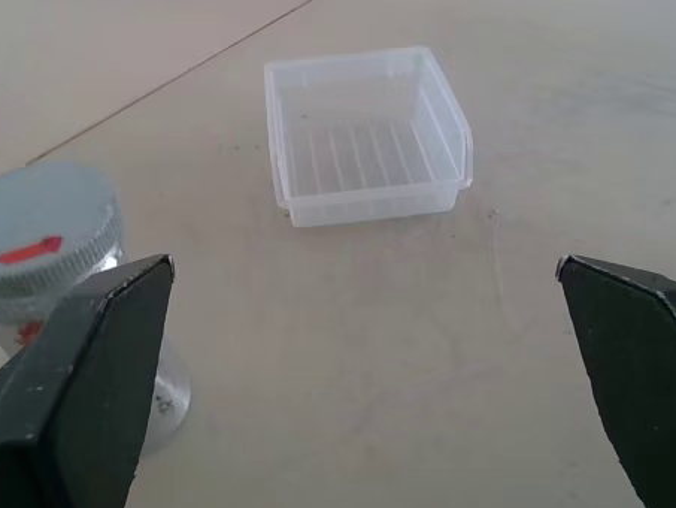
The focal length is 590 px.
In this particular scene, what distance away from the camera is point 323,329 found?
0.258 m

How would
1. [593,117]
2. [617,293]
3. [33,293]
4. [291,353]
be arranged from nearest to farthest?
1. [617,293]
2. [33,293]
3. [291,353]
4. [593,117]

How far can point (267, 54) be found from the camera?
0.426m

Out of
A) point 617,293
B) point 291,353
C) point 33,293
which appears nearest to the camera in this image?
point 617,293

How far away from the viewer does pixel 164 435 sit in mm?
224

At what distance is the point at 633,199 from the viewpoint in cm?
30.8

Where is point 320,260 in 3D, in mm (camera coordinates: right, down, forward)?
(-9, 3, 284)

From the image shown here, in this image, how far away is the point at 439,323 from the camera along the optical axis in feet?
0.850

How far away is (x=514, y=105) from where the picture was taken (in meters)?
0.368

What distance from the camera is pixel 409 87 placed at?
36.2 centimetres

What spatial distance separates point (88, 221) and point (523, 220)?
0.702 ft

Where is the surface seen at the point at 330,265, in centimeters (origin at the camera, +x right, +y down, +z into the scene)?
(-0.4, 0.5, 28.3)

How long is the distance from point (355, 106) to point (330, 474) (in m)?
0.231

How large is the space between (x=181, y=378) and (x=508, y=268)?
0.155 meters

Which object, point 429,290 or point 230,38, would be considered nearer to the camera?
point 429,290

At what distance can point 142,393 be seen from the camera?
0.285 feet

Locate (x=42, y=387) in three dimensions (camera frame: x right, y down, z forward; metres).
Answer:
(-0.032, 0.014, 0.061)

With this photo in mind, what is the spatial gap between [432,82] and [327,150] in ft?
0.227

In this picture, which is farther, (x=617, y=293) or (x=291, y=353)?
(x=291, y=353)

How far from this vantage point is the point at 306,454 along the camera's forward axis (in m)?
0.218

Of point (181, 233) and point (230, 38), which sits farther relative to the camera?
point (230, 38)

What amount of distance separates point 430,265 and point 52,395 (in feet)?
0.763

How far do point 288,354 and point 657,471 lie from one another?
0.184m
